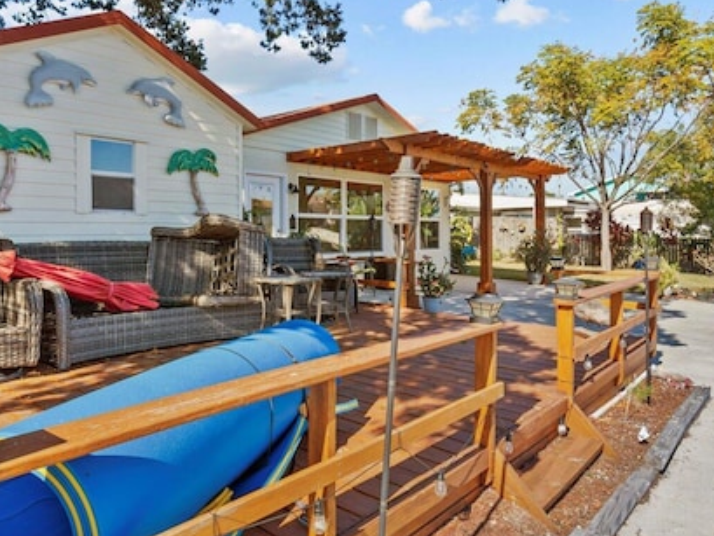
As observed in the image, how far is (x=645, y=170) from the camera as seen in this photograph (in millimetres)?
13380

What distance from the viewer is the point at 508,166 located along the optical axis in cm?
1041

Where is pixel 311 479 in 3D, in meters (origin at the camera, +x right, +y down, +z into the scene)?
(-0.16, 0.72, 1.90)

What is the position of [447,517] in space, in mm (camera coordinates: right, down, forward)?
(441, 1237, 2840)

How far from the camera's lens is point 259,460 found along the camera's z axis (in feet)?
8.21

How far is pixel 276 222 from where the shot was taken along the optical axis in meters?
9.46

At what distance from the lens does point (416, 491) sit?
2697 millimetres

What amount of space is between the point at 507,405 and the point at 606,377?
4.74 feet

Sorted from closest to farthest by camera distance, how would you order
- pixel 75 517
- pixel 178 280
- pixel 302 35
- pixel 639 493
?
pixel 75 517 → pixel 639 493 → pixel 178 280 → pixel 302 35

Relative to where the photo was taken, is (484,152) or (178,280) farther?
(484,152)

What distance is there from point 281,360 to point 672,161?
13.5 meters

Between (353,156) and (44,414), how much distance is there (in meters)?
7.65

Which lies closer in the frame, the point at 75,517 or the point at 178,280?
the point at 75,517

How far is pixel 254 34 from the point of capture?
7.89 metres

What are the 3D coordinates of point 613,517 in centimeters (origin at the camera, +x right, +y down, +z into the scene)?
(140, 137, 321)

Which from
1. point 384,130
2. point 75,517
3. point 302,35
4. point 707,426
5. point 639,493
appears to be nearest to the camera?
point 75,517

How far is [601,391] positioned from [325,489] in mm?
3568

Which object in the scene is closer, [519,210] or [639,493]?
[639,493]

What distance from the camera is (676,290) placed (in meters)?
12.6

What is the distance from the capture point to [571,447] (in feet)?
12.8

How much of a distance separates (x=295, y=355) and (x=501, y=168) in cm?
857

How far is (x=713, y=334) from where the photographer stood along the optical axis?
859 centimetres

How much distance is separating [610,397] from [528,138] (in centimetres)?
1019
